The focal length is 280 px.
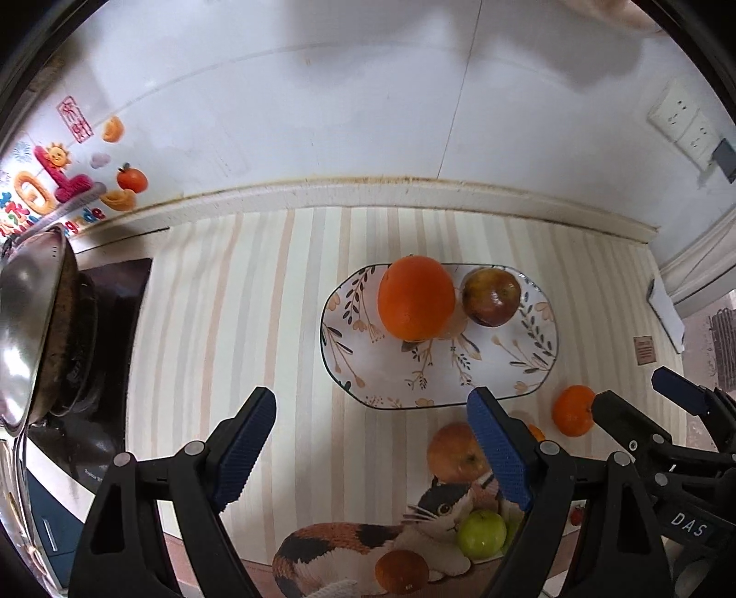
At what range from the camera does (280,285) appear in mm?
332

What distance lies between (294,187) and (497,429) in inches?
13.98

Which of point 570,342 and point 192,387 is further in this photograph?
point 570,342

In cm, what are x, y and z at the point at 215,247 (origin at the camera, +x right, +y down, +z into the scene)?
(-21.9, -9.2, 35.2)

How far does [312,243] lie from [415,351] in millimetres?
189

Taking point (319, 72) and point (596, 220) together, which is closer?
point (319, 72)

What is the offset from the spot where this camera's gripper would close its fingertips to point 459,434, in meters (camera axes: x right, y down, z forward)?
(0.083, 0.076, 0.100)

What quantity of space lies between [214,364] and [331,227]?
0.231 meters

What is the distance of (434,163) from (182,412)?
1.447 ft

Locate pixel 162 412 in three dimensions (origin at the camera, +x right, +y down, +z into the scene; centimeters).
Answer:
(-26.2, 12.8, 27.1)

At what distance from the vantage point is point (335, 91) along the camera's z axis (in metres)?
0.218

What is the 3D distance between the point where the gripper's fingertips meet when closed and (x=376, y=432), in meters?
0.172

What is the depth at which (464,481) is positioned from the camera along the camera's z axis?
21.1cm

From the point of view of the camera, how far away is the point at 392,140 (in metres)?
0.282

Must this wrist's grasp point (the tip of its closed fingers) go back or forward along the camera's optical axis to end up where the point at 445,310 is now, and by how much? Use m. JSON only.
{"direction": "forward", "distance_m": 0.120}

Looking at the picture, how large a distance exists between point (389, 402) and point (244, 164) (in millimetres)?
331

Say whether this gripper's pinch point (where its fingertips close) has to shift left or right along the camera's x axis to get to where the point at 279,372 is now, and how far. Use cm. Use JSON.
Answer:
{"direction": "left", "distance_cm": 9.9}

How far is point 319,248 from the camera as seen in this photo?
352mm

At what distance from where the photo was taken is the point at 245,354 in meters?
0.302

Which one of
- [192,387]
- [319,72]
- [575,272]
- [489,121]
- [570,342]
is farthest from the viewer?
[575,272]

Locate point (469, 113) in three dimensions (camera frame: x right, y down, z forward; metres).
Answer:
(0.109, -0.216, 0.237)

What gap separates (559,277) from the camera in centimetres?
34.5

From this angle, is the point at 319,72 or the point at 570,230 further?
the point at 570,230

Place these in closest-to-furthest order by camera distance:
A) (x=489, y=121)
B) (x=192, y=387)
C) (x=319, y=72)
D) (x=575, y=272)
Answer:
(x=319, y=72) → (x=489, y=121) → (x=192, y=387) → (x=575, y=272)

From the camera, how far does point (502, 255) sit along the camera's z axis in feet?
1.161

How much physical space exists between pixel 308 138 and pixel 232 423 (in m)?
0.306

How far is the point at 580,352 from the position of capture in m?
0.306
